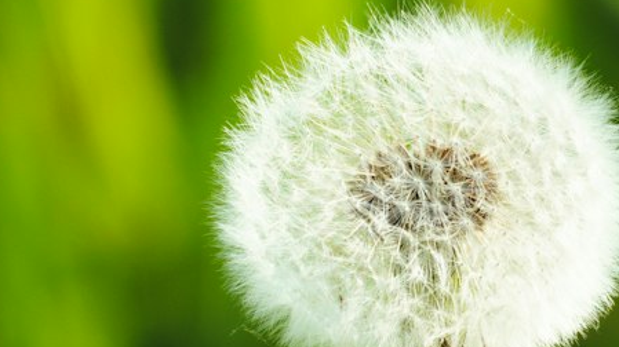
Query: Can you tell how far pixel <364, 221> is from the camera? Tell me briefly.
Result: The distance from the camera to pixel <364, 221> is 0.326 meters.
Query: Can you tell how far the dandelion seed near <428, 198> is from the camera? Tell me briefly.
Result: The distance from the camera to the dandelion seed near <428, 198> is 0.329 meters.
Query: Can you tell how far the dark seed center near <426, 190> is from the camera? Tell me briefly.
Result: The distance from the camera to the dark seed center near <426, 190> is 0.330 meters.
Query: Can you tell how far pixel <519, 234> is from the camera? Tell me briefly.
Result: The distance from the camera to pixel <519, 234> is 0.330 meters.
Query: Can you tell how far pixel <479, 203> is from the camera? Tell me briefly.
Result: The distance from the camera to pixel <479, 203> is 0.329 meters.
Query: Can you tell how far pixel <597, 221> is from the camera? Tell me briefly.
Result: The distance from the camera to pixel <597, 221> is 0.340 meters.
